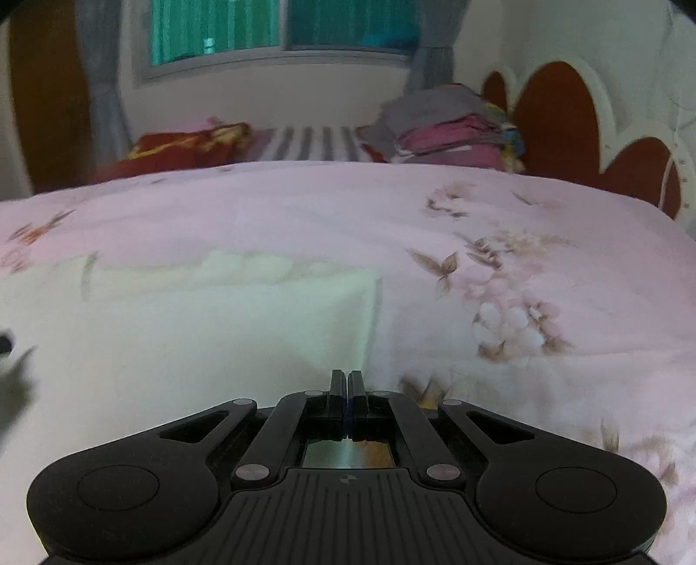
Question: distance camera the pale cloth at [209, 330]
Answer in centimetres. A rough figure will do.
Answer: 19 centimetres.

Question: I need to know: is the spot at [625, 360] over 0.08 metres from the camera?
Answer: Yes.

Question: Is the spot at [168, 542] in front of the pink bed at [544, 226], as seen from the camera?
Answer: Yes.

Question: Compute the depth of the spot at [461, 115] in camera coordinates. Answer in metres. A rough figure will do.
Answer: 1.03 metres.

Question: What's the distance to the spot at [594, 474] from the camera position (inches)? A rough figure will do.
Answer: 2 inches.

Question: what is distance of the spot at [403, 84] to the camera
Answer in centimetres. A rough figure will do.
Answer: 145 centimetres.

